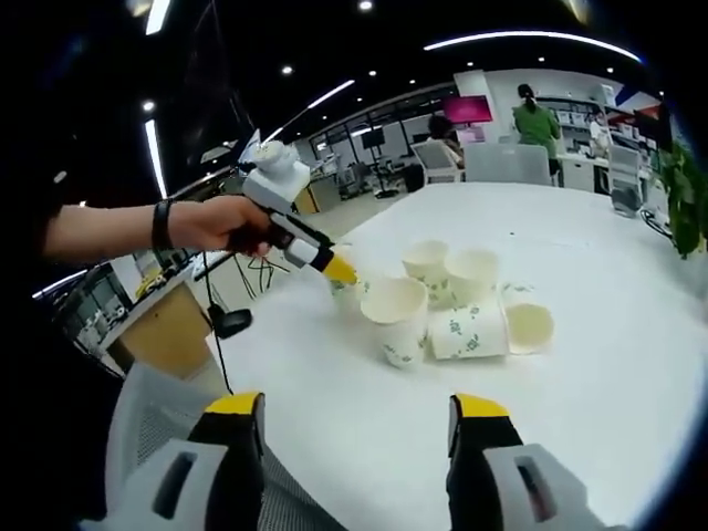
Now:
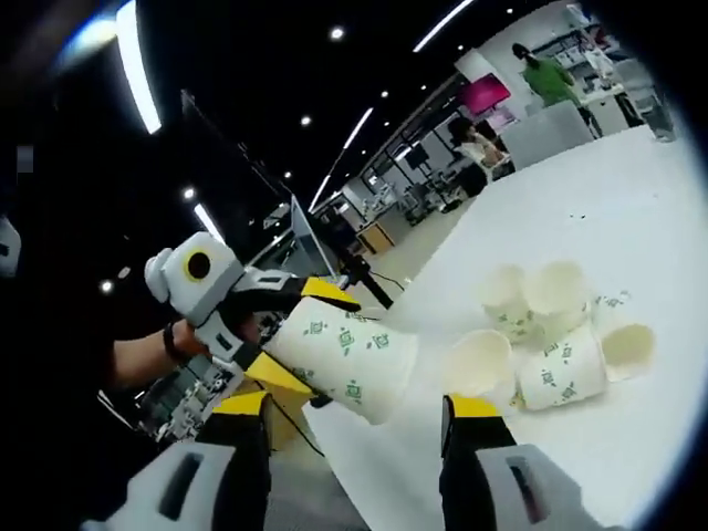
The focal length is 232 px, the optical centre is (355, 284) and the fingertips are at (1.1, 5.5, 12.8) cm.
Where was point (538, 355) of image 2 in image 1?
[447, 311]
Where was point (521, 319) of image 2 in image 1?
[436, 284]
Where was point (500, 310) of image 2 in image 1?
[420, 269]
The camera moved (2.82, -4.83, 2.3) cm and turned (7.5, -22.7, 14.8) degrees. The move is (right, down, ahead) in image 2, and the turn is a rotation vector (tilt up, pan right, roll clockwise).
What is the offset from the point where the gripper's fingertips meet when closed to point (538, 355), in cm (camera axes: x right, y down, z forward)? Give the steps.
In image 1: (447, 311)
Lens distortion: too large to triangulate
Estimated depth ≈ 16.1 cm
Right of the camera ≈ 17.2 cm
Down from the camera ≈ 6.7 cm
Offset = (right, down, depth) - fingertips = (17.2, 6.7, 16.1) - (1.1, 5.5, 12.8) = (16.1, 1.2, 3.3) cm
Between the fingers? no
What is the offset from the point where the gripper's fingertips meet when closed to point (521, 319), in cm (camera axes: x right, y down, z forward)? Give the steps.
In image 1: (436, 284)
Lens distortion: too large to triangulate
Estimated depth ≈ 22.4 cm
Right of the camera ≈ 19.9 cm
Down from the camera ≈ 4.1 cm
Offset = (right, down, depth) - fingertips = (19.9, 4.1, 22.4) - (1.1, 5.5, 12.8) = (18.8, -1.4, 9.6) cm
Between the fingers? no
